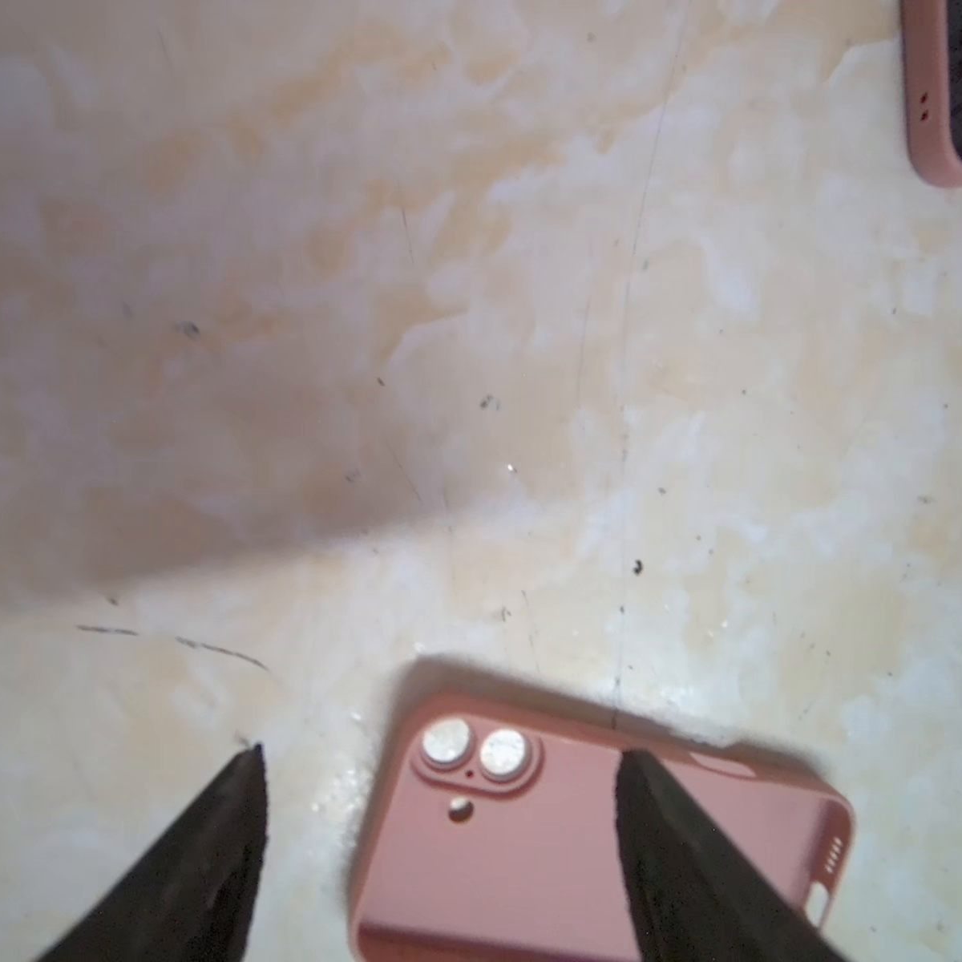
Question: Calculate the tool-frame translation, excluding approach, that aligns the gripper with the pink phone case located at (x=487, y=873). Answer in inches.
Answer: Right by 0.6 in / down by 3.3 in.

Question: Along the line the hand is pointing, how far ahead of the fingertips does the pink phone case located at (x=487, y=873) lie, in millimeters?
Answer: Roughly 33 mm.

